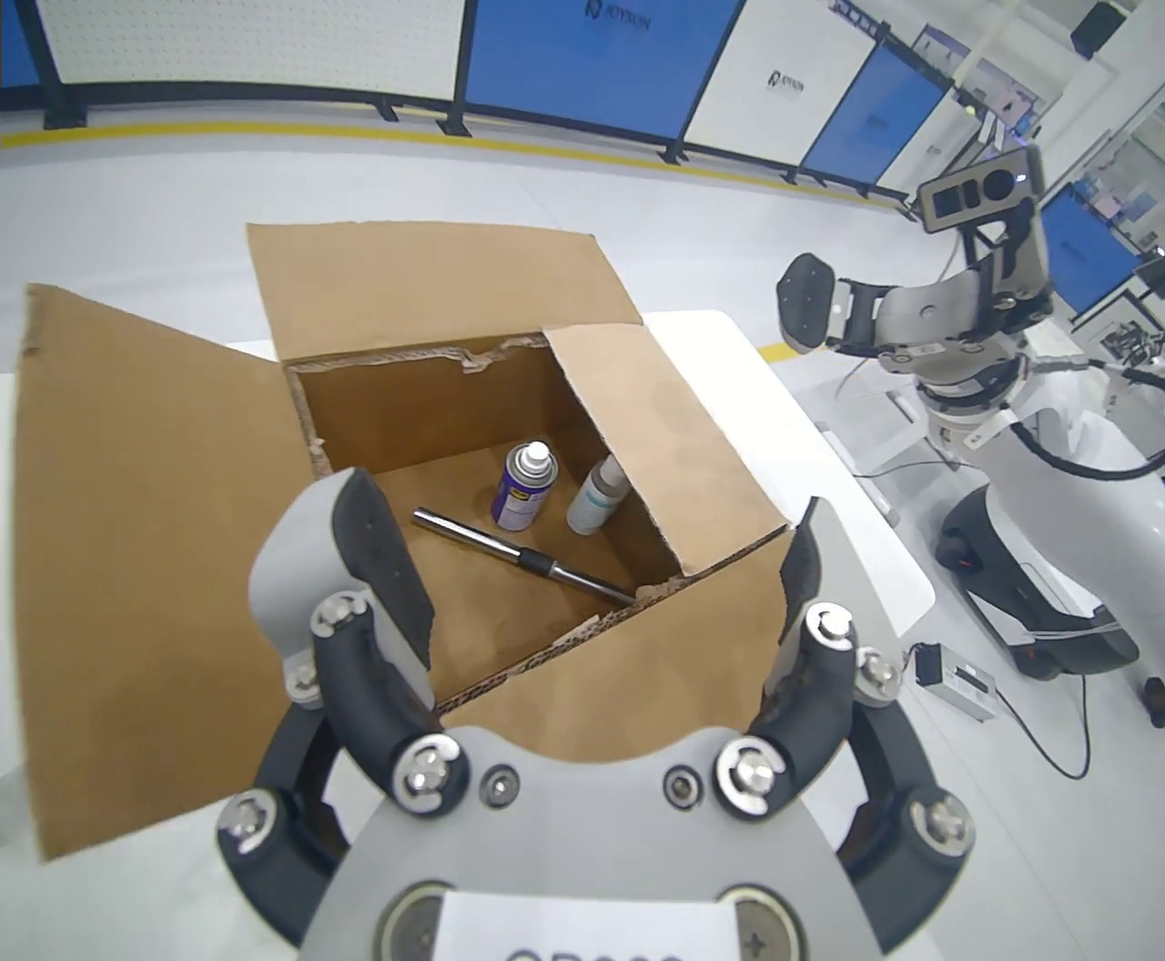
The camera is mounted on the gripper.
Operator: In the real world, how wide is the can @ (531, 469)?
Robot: 0.039 metres.
